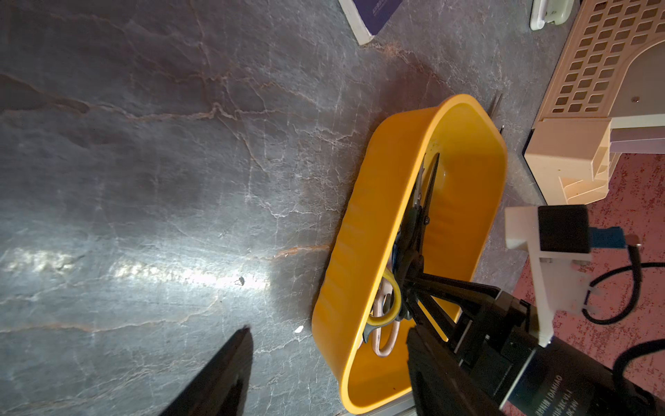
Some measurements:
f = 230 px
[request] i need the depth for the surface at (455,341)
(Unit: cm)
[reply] Around 18.3 centimeters.
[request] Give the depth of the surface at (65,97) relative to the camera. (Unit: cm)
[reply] Around 10.1 centimeters.
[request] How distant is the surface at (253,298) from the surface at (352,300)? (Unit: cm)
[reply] Around 7.5 centimeters.
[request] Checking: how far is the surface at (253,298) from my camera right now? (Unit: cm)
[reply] Around 17.8 centimeters.
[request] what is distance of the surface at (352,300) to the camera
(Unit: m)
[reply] Around 0.165 meters.
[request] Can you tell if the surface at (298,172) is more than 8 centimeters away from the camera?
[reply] Yes.
